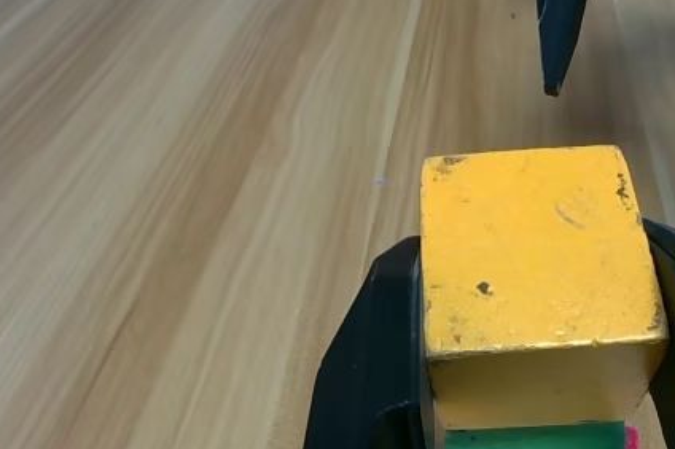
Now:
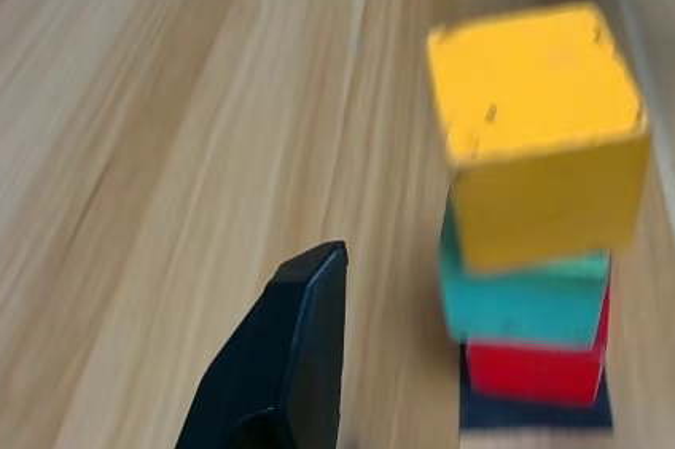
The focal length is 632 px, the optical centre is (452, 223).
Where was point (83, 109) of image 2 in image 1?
[114, 247]
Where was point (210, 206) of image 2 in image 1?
[228, 355]
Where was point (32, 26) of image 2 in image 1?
[76, 162]
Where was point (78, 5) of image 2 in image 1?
[121, 141]
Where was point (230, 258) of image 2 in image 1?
[242, 415]
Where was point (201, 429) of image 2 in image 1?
on the gripper
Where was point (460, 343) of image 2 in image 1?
out of view
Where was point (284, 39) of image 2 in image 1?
[311, 176]
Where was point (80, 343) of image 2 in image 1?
out of view
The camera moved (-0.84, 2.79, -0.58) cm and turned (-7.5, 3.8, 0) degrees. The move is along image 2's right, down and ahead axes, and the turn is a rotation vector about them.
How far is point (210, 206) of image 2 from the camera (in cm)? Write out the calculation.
Same point in image 1: (228, 355)
Lens distortion: small
Corrected for the turn = (228, 355) rotated by (7.5, -3.8, 0) degrees = (184, 273)
Parallax in y = 273 - 206 = 67 px
Pixels from centre = 273 - 223 = 50 px
Depth = (focal length * move down - pixels from centre * move ahead) / parallax = (632 * 2.79 - 50 * (-0.58)) / 67 = (1763.28 - (-29)) / 67 = 1792.28 / 67 = 26.8 cm
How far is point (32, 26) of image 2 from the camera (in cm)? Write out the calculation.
Same point in image 1: (76, 162)
Lens distortion: too large to triangulate
Depth: about 34.7 cm
